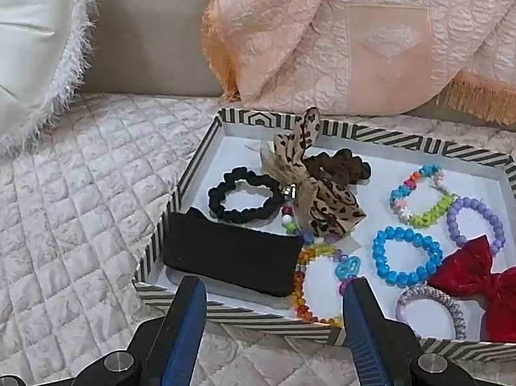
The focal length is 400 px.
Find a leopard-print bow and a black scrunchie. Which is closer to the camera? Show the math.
Leopard-print bow: pixel (332, 212), depth ≈ 32.5 cm
Black scrunchie: pixel (258, 180), depth ≈ 37.2 cm
Comparison: 32.5 < 37.2
Closer: leopard-print bow
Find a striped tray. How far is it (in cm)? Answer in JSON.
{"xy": [485, 174], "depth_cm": 39.6}
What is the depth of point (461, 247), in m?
0.331
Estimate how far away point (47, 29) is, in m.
0.369
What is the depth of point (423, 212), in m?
0.363
